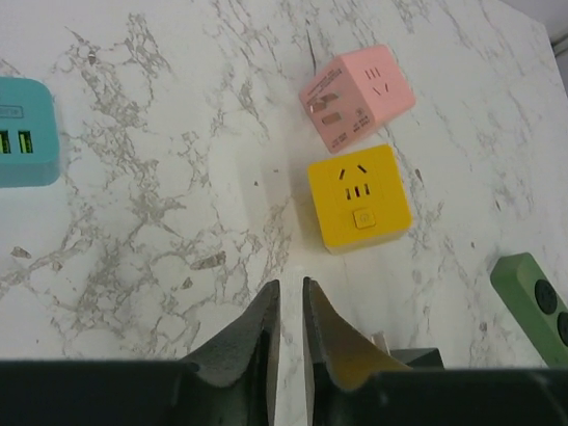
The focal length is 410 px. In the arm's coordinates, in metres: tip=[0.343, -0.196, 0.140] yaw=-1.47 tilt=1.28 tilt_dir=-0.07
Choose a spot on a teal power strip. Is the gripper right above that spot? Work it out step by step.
Teal power strip: pixel (2, 131)
Going straight down, the gripper lands at: (189, 332)
Offset right in the image ≈ -0.113 m
Offset up in the image ≈ 0.087 m
Image right, in the arm's axes = (cos(yaw), sin(yaw)) = (cos(-1.47), sin(-1.47)) = (0.101, -0.995)
Image up, in the arm's axes = (-sin(yaw), cos(yaw)) = (0.995, 0.101)
Move = offset right · image right + offset up · image up = -0.113 · (0.101, -0.995) + 0.087 · (0.995, 0.101) = (0.075, 0.121) m
Goal = tip + move = (0.343, -0.196) + (0.075, 0.121) = (0.418, -0.075) m
Length of the move = √(0.075² + 0.121²) = 0.142 m
Lined up (within 0.02 m)? 0.142 ≥ 0.02, so no
